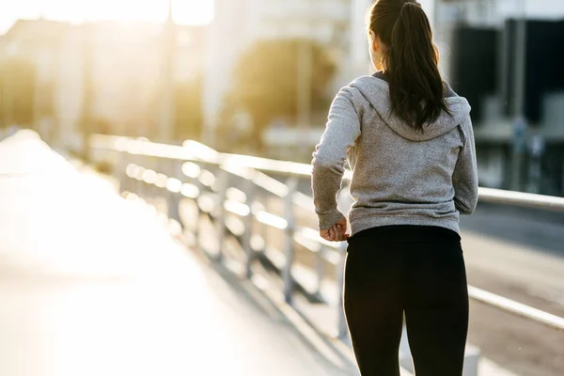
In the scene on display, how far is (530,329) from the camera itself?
785 centimetres

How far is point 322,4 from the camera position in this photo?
231ft

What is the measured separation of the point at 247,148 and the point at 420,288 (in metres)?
56.3

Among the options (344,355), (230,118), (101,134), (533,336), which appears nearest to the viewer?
(344,355)

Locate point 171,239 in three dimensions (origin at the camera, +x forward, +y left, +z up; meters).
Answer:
(10.77, 1.22, -0.56)

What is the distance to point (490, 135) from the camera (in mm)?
40469

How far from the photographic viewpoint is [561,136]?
39.8 m

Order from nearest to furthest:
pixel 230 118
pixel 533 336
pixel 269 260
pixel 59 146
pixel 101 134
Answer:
1. pixel 533 336
2. pixel 269 260
3. pixel 59 146
4. pixel 101 134
5. pixel 230 118

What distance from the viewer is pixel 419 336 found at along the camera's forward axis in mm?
2662

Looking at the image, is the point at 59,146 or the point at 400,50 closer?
the point at 400,50

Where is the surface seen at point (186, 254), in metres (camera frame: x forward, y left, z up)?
(9.48, 0.93, -0.64)

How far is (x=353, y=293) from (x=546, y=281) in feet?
27.7

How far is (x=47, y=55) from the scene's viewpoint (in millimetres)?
16594

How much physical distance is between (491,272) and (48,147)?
51.3 feet

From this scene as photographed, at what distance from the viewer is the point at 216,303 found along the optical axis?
674 cm

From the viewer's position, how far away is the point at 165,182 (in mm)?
12461

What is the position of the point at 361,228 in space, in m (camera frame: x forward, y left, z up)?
(2.69, -0.22, -0.11)

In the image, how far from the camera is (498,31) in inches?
1542

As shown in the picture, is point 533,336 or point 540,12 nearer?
point 533,336

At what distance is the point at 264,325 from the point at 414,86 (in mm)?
3598

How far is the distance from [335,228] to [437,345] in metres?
0.44

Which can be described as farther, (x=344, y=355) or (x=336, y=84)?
(x=336, y=84)

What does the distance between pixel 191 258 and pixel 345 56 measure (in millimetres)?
58920
